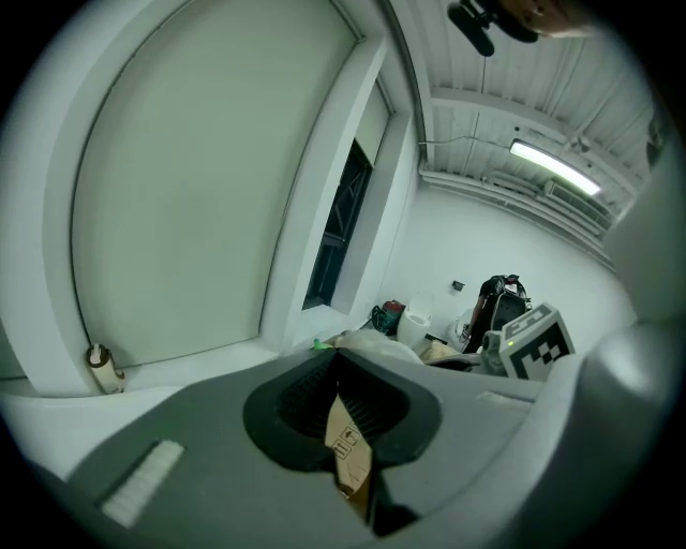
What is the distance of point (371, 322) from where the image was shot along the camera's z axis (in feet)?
8.162

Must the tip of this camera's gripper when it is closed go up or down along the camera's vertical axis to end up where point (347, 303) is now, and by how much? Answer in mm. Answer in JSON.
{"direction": "down", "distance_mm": 236}

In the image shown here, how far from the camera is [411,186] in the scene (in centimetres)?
191.4

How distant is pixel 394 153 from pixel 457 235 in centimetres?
172.2

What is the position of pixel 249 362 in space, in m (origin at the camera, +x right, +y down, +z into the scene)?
(-0.421, 0.417, 0.640)

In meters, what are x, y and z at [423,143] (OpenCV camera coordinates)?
(1.092, -1.699, 1.630)

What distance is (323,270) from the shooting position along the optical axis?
5.195 ft

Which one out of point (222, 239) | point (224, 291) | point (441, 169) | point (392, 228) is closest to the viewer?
point (222, 239)

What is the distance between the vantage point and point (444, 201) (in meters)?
2.252

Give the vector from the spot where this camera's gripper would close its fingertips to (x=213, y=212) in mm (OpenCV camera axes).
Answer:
(-446, -265, 351)

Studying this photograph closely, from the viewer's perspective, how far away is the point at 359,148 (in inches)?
42.35

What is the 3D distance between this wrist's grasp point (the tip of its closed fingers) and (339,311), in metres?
1.473

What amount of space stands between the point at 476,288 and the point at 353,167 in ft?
8.203

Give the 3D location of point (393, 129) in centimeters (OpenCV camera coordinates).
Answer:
(53.2, -142.5, 124.0)

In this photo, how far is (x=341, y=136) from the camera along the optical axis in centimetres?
59.6

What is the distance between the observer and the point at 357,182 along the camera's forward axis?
1.398 m

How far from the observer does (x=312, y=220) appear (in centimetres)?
66.3

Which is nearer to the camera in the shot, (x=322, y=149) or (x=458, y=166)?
(x=322, y=149)

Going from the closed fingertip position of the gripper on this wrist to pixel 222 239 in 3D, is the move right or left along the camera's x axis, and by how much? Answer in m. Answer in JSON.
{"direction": "left", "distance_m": 0.447}

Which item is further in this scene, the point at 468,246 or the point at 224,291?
the point at 468,246

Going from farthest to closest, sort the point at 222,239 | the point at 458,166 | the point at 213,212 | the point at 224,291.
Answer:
the point at 458,166 → the point at 224,291 → the point at 222,239 → the point at 213,212

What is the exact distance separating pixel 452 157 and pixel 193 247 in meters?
3.113

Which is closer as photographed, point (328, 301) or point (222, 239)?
point (222, 239)

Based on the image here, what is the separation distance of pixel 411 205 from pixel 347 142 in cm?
200.9

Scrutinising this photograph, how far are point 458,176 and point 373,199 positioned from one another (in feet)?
5.536

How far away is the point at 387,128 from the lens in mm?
1257

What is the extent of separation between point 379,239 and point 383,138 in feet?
3.333
